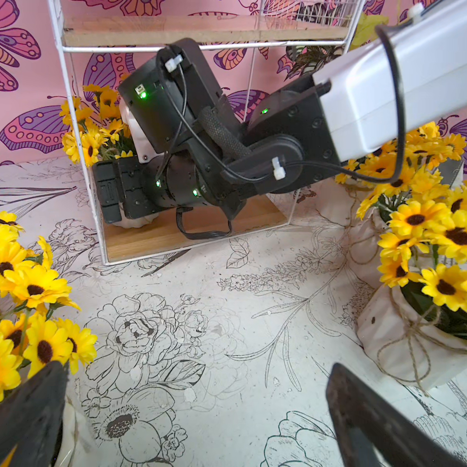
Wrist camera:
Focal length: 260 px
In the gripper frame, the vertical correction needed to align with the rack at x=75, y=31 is 0.13 m up.
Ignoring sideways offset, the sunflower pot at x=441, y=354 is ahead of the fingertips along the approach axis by 0.09 m.
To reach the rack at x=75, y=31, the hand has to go left.
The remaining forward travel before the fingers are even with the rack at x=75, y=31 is 0.20 m.
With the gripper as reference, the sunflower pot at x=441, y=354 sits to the right.
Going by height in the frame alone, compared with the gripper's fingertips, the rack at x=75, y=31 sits higher.
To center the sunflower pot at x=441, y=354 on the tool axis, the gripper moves 0.21 m right and 0.11 m down.
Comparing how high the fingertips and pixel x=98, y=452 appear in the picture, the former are higher.
